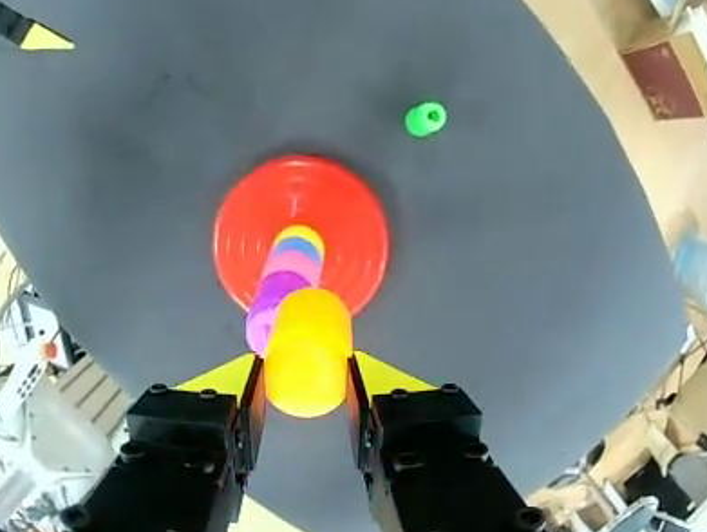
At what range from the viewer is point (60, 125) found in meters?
0.324

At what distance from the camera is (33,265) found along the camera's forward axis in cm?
36.8

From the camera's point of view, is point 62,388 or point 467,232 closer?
point 467,232

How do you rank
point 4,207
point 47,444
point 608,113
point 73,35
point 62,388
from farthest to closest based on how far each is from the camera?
point 608,113 → point 62,388 → point 47,444 → point 4,207 → point 73,35

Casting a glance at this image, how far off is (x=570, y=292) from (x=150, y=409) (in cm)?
45.6

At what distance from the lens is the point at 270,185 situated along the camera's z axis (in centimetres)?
33.7

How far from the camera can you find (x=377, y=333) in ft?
1.345

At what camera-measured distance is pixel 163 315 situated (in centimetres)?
39.4

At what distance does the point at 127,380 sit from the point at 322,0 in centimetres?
50.4

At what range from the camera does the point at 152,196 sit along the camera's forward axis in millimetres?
356

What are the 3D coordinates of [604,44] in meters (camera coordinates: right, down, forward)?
(0.942, -0.752, 0.989)

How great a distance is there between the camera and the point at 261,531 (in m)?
1.526

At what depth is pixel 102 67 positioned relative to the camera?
311 mm

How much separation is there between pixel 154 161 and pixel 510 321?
429 mm

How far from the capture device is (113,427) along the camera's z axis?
0.541 m

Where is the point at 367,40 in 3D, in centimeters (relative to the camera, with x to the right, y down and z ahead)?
(1.8, -21.7, 32.5)

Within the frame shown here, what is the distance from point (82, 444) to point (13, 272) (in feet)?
3.998

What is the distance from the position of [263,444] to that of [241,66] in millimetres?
446

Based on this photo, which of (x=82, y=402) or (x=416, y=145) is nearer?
(x=416, y=145)

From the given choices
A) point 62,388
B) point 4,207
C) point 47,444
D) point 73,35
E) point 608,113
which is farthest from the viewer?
point 608,113

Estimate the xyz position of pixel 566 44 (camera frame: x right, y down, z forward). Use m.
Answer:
(0.750, -0.714, 0.989)

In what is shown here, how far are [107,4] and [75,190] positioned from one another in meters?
0.224

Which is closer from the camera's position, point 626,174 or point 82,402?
point 626,174
